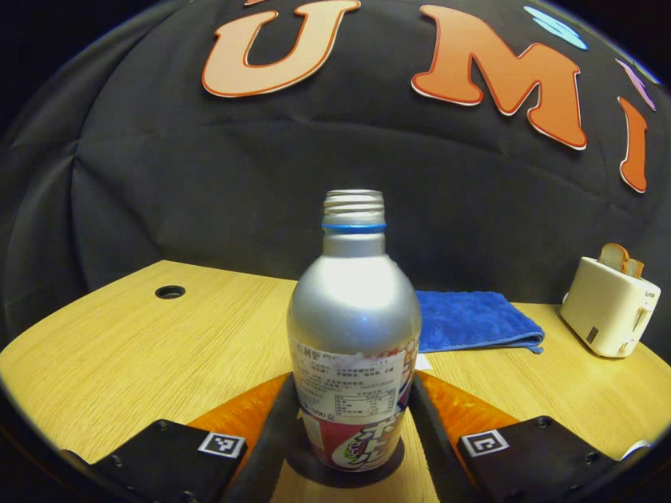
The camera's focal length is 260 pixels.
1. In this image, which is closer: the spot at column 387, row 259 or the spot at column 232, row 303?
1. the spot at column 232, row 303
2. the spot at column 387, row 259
2
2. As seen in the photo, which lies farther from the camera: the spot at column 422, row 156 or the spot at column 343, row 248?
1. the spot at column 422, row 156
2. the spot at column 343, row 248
1
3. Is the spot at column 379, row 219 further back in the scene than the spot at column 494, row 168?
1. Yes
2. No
2
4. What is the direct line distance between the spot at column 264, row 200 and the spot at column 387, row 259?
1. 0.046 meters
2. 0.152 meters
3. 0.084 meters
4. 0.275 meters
4
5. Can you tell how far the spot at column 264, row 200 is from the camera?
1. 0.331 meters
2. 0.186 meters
1
